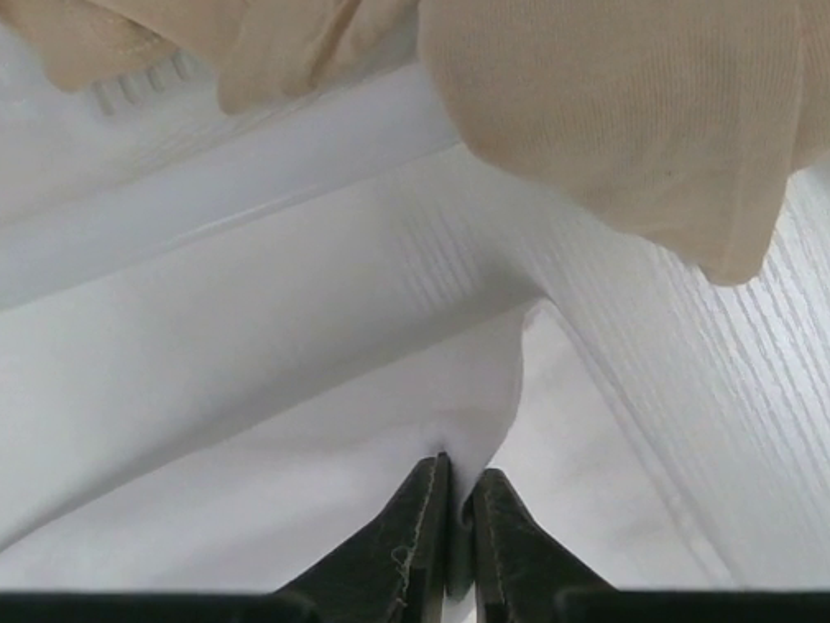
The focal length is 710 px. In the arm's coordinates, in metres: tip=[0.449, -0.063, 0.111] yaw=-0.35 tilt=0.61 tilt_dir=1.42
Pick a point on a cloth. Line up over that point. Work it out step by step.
Cloth: pixel (654, 106)
Where the gripper would land: (458, 477)
Offset right in the image ≈ 0.034 m
Offset up in the image ≈ 0.071 m
Image right, in the arm's axes = (cos(yaw), sin(yaw)) = (cos(-0.35), sin(-0.35)) = (0.939, -0.343)
Image up, in the arm's axes = (-sin(yaw), cos(yaw)) = (0.343, 0.939)
Move = offset right × image right + offset up × image up = 0.034 × (0.939, -0.343) + 0.071 × (0.343, 0.939) = (0.056, 0.055) m
Target = tip + move = (0.449, -0.063) + (0.056, 0.055) = (0.505, -0.008) m
Length of the move = √(0.056² + 0.055²) = 0.078 m
Already lined up (within 0.02 m)? 0.078 ≥ 0.02, so no
